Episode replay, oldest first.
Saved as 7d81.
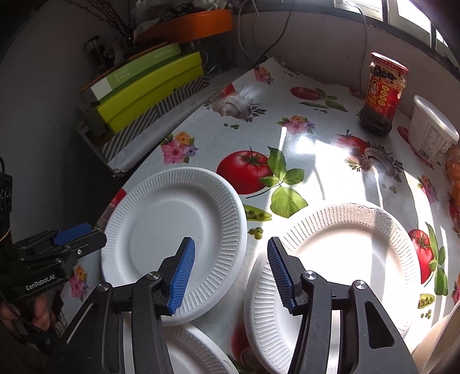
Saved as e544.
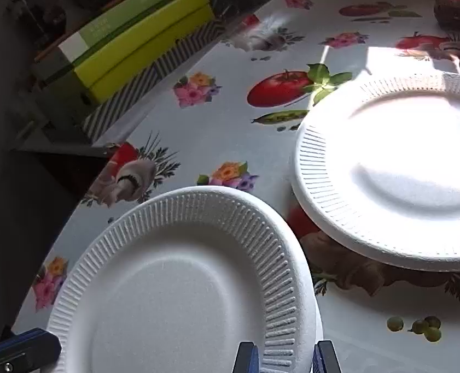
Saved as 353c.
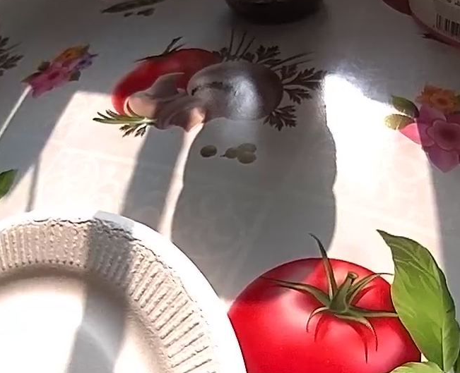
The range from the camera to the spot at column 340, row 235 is 6.3 inches.
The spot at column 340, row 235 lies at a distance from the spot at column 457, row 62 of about 5.4 inches.
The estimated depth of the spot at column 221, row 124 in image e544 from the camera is 12.6 inches.
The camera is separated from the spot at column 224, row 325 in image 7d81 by 4.8 inches.
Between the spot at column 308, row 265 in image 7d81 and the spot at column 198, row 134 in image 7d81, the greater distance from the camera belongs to the spot at column 198, row 134 in image 7d81.
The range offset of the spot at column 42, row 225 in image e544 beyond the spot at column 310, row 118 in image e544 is 29.8 inches.
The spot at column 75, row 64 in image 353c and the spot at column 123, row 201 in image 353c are 5.7 inches apart.
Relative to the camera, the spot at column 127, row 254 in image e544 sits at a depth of 7.9 inches.
